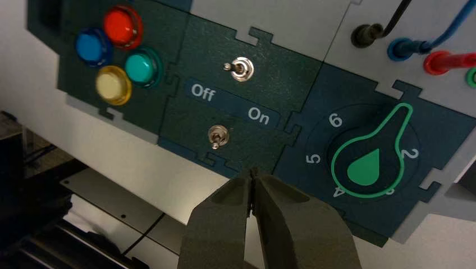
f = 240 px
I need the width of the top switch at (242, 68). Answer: approximately 0.016 metres
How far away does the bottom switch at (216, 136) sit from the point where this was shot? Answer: approximately 0.187 metres
